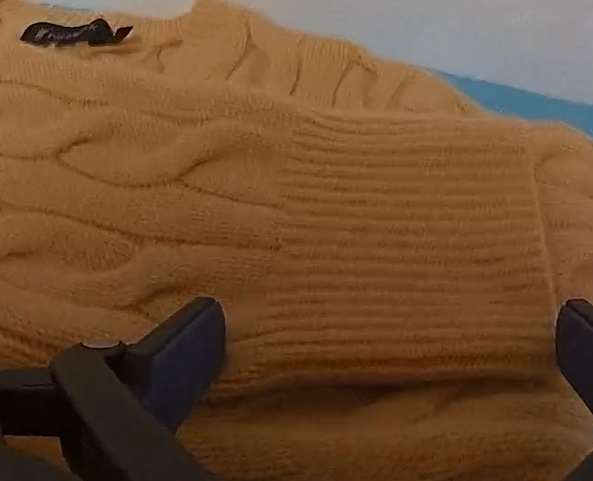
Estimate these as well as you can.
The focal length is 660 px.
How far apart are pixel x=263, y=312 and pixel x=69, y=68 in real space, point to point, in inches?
Around 5.0in, point to point.
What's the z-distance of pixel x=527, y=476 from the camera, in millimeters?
Approximately 132mm.
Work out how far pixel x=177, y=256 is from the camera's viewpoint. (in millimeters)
About 171mm.
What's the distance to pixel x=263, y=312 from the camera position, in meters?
0.161m, roughly.
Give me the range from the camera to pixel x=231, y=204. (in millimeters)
Its depth is about 187mm.
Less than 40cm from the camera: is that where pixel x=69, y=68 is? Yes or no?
yes
